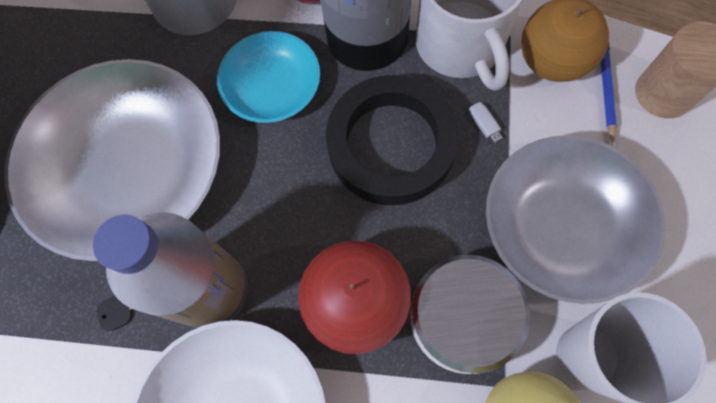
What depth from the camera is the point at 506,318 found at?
0.396 meters

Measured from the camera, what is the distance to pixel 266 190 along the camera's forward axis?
47.0 cm

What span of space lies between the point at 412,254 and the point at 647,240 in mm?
178

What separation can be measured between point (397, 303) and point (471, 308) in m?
0.060

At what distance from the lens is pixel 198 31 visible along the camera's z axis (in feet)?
1.695

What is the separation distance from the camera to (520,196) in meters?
0.453

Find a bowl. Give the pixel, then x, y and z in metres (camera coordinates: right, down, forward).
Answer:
(268,77), at (-0.081, -0.112, 0.499)

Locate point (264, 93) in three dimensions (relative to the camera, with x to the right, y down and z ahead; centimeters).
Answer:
(-8.3, -9.6, 49.4)

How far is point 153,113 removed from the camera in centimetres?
48.9

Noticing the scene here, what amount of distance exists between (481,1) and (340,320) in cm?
32.3

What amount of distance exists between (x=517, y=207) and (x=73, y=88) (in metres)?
0.390

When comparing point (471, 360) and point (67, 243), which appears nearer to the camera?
point (471, 360)

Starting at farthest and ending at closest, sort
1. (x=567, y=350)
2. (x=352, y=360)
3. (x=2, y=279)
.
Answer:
(x=2, y=279) → (x=352, y=360) → (x=567, y=350)

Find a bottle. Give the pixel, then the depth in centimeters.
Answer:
[170, 269], 31.5 centimeters

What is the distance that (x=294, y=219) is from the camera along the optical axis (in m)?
0.461

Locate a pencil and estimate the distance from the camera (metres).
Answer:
(608, 95), 0.478 metres

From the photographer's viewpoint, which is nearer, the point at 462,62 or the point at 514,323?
the point at 514,323

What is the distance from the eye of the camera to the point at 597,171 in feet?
1.475

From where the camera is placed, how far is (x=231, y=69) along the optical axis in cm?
49.4

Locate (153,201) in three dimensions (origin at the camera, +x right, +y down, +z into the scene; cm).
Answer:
(-17.3, 0.0, 46.6)

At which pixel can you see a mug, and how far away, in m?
[466, 37], 0.439 m
